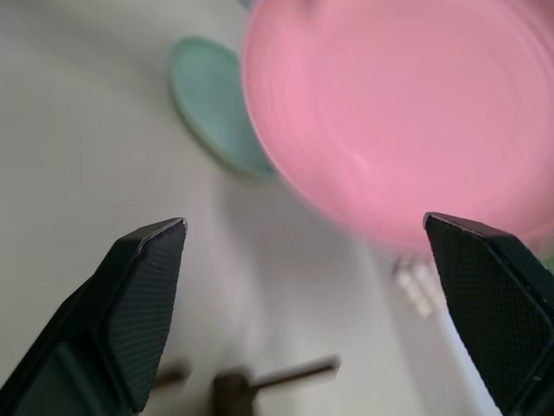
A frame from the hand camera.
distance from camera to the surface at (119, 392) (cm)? About 6 cm
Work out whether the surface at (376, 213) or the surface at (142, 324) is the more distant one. The surface at (376, 213)
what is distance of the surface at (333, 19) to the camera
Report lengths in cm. About 21 cm
